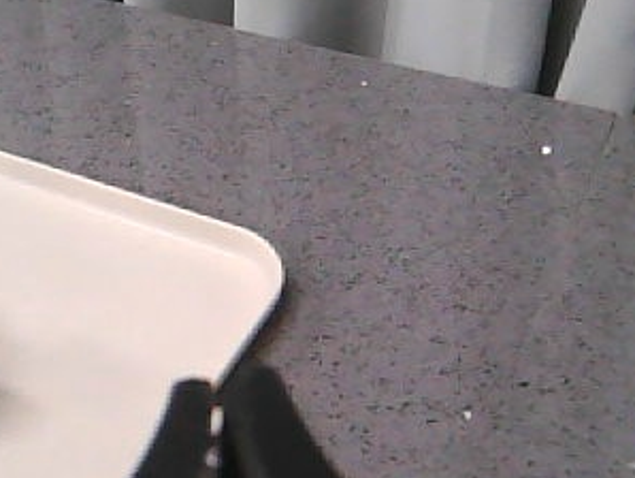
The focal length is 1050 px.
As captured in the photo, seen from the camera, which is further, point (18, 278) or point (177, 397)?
point (18, 278)

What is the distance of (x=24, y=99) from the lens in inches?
22.53

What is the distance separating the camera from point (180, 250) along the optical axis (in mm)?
471

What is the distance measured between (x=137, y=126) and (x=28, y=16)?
0.151 meters

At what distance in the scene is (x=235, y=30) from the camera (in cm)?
64.3

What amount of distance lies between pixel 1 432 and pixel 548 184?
28.8 cm

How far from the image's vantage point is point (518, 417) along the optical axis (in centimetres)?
41.2

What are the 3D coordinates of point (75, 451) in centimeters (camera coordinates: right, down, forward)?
(-8.8, 7.7, 38.3)

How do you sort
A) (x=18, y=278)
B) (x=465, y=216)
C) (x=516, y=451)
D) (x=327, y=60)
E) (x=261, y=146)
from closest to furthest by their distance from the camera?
(x=516, y=451) < (x=18, y=278) < (x=465, y=216) < (x=261, y=146) < (x=327, y=60)

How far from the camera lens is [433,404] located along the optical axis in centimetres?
41.5

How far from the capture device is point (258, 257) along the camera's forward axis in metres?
0.460

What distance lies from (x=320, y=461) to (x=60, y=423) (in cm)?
31.9

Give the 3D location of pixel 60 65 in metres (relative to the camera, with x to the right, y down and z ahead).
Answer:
(-0.151, -0.102, 0.602)

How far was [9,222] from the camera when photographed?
0.482 metres

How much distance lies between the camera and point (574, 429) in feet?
1.343

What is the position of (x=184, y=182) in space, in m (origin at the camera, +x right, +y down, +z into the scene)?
(-0.066, -0.028, 0.517)

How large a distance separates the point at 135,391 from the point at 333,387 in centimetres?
7.7

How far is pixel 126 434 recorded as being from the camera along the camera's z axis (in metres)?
0.391

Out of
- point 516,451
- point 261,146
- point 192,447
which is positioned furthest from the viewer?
point 261,146

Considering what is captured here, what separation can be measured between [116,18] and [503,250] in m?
0.302

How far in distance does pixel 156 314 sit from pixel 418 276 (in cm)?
11.7

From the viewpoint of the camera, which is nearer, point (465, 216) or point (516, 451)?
point (516, 451)

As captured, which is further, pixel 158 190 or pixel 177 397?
pixel 158 190
